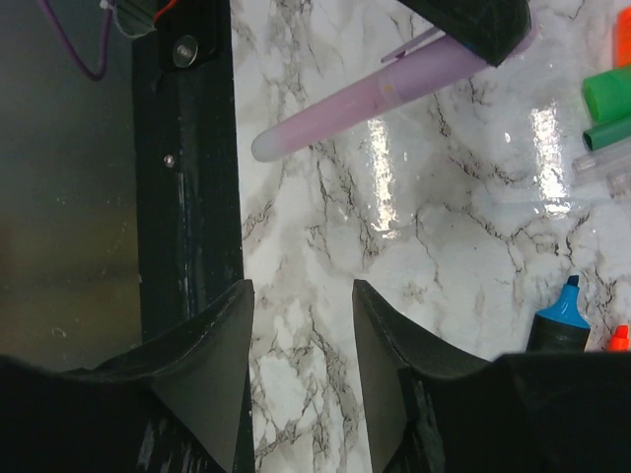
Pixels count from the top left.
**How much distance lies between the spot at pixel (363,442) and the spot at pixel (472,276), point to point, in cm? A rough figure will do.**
About 14 centimetres, straight-line.

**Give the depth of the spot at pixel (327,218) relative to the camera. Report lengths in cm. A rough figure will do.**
29 centimetres from the camera.

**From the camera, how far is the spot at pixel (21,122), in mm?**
It's roughly 480 millimetres from the lens.

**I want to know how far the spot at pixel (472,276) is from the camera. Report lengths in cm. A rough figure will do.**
Roughly 25 centimetres.

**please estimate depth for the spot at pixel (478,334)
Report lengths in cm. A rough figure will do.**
The spot at pixel (478,334) sits about 24 centimetres away.

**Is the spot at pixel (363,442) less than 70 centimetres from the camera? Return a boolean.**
true

